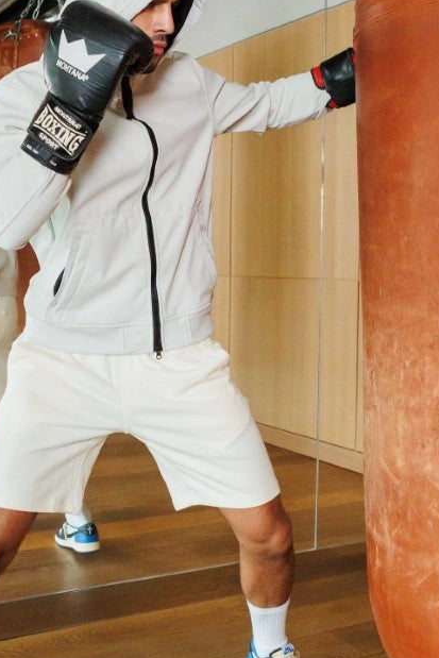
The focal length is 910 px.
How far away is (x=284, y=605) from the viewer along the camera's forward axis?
199 cm

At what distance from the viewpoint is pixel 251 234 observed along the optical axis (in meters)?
3.01

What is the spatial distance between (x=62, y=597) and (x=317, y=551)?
0.94m

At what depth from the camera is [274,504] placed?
5.97 feet

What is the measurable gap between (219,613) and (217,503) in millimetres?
835

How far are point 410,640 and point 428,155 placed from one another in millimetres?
534

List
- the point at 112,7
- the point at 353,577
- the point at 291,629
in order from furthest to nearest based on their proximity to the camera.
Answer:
the point at 353,577 > the point at 291,629 > the point at 112,7

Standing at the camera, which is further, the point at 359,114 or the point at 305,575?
the point at 305,575

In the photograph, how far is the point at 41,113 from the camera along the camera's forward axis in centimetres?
146

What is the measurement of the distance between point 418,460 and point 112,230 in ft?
2.94

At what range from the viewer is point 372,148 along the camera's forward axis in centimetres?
108

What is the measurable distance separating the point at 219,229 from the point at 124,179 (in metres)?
1.26

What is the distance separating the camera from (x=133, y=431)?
1.78 metres

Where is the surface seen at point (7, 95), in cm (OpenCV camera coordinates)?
(-39, -43, 165)

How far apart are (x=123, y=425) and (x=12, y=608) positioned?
1006 mm

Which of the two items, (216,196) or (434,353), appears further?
(216,196)

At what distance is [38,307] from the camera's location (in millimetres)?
1766

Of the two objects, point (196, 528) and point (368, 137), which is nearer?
point (368, 137)

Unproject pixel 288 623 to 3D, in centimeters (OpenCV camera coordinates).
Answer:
(18, 78, 243)

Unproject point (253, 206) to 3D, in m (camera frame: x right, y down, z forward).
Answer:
(0.11, -0.40, 2.98)

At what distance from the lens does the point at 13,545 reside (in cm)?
173

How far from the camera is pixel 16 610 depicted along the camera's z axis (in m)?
2.49

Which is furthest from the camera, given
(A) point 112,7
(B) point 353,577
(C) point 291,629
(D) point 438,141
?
(B) point 353,577
